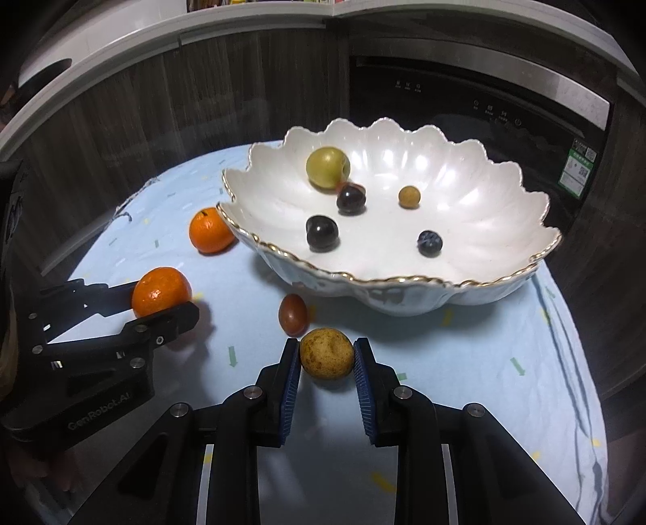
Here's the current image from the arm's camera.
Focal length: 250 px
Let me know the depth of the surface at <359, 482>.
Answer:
9.5 cm or so.
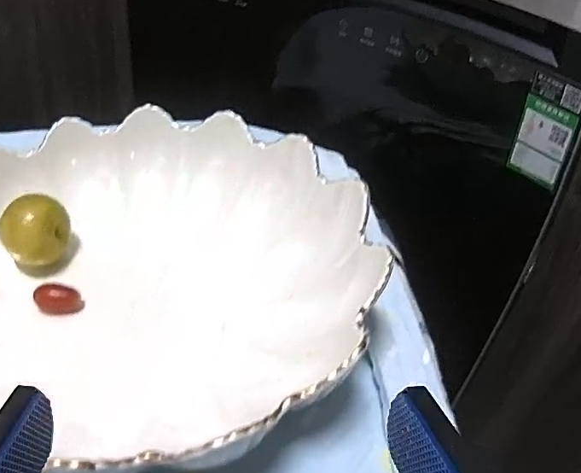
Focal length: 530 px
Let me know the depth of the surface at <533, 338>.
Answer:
44.5 cm or so.
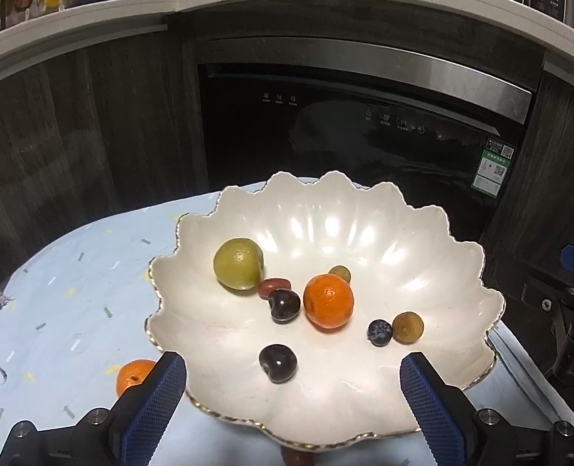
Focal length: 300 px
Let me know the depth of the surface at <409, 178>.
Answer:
44.9 cm or so.
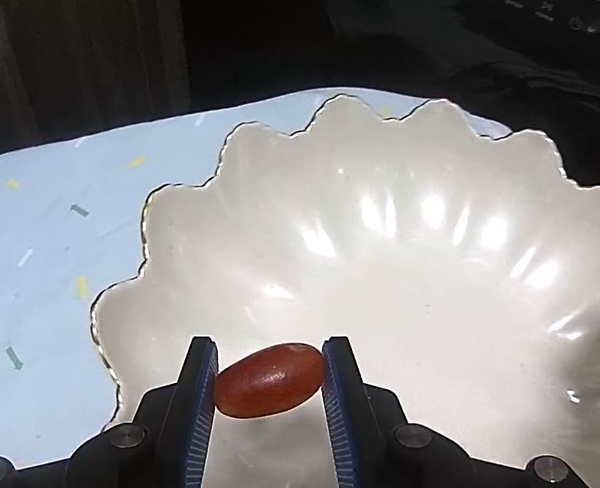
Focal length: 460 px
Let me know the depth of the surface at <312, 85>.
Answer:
51.3 cm or so.
